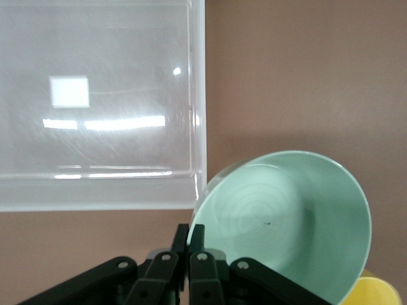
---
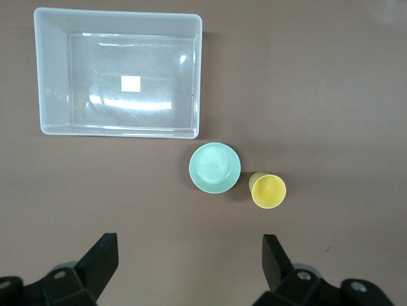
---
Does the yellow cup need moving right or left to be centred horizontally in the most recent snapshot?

Left

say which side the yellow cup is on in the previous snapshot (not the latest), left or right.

Right

